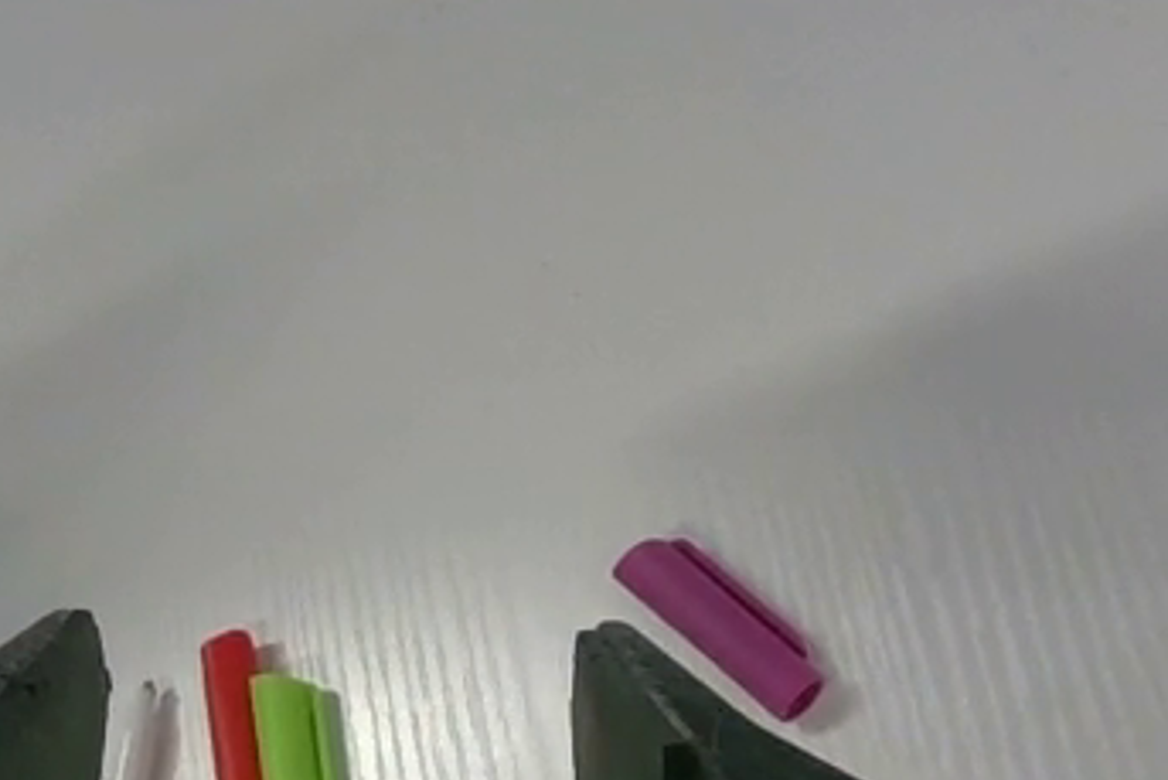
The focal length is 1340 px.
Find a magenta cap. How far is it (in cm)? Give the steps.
Location: (672, 577)
Edge pixels: (641, 547), (812, 697)
Size in pixels = sqrt((812 - 641)^2 + (697 - 547)^2) = 227 px
Actual size ≈ 4.1 cm
Distance = focal length * actual size / size in pixels = 1340 * 4.1 / 227 = 24.2 cm
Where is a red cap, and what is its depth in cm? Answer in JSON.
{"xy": [233, 662], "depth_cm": 28.9}
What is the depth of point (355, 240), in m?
0.322
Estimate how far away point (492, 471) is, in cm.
28.2
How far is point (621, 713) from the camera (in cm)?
11.5
